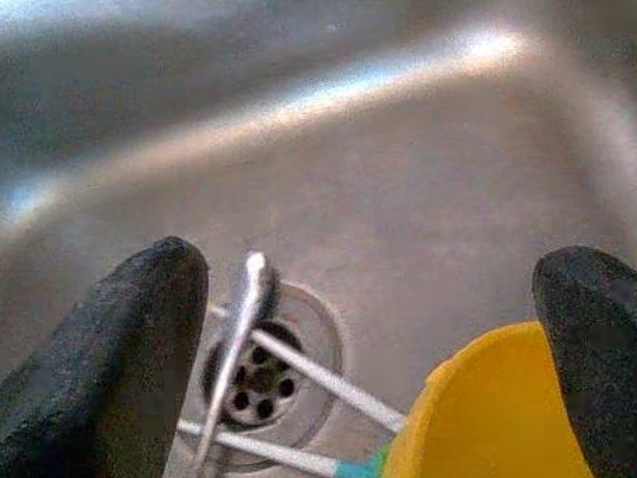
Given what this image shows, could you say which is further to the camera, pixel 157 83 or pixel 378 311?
pixel 157 83

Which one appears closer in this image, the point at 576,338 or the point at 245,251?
the point at 576,338

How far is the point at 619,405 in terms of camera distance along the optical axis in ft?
0.245

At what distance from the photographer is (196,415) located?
0.243 meters

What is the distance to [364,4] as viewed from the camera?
25.7 cm

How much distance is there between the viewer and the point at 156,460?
0.252 feet

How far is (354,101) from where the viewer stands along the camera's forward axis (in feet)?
0.956

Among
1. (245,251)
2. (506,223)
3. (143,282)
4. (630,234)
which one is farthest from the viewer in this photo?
(245,251)

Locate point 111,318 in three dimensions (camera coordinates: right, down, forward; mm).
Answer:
(-26, 10, 70)

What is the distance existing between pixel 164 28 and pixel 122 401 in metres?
0.231

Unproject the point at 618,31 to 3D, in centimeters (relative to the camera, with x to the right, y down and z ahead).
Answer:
(11.6, -8.0, 21.3)

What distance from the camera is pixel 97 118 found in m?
0.297

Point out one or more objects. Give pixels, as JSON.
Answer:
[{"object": "yellow bowl", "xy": [504, 460]}]

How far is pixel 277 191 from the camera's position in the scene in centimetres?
29.3

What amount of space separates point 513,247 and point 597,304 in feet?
0.540

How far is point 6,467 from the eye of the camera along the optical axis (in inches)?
2.13

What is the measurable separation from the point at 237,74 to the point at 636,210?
19.2 cm

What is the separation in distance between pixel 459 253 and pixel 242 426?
11.8 centimetres
